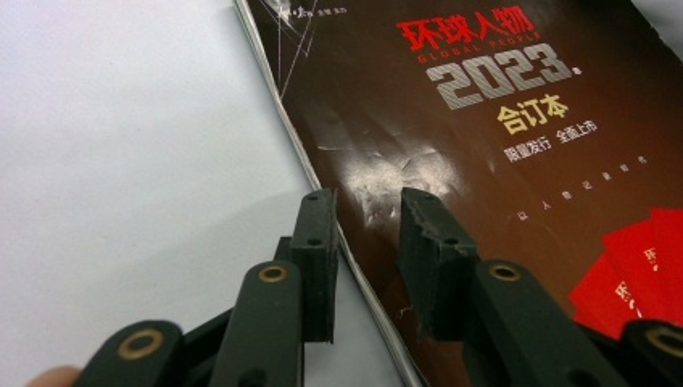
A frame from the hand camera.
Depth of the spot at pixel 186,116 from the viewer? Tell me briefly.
It's about 12.2 cm away.
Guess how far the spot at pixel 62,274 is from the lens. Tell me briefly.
That's 9.4 cm.
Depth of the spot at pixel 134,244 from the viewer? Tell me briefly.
Looks like 10.1 cm.
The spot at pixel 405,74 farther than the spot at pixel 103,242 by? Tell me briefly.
It's 5.2 cm farther away.
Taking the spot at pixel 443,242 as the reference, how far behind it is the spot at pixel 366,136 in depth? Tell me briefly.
Roughly 4.8 cm.
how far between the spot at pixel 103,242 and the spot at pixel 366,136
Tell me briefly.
Close to 8.6 cm.
